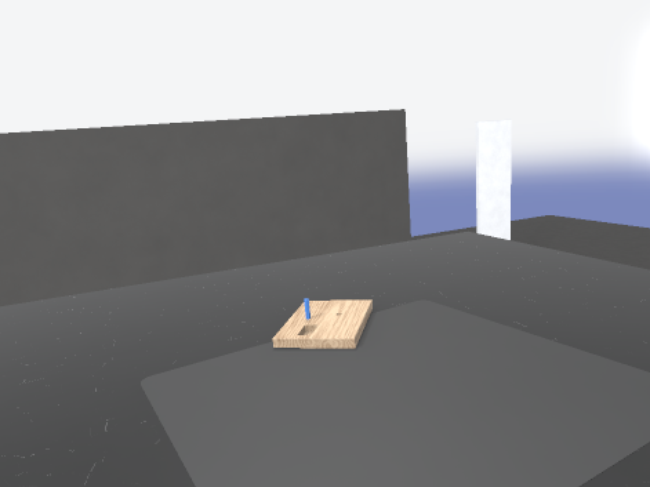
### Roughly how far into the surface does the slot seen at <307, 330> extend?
~0.2 inches

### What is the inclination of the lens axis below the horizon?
~11 deg

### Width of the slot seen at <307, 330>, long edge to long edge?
~0.5 inches

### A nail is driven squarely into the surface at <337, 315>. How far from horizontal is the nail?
~90 deg

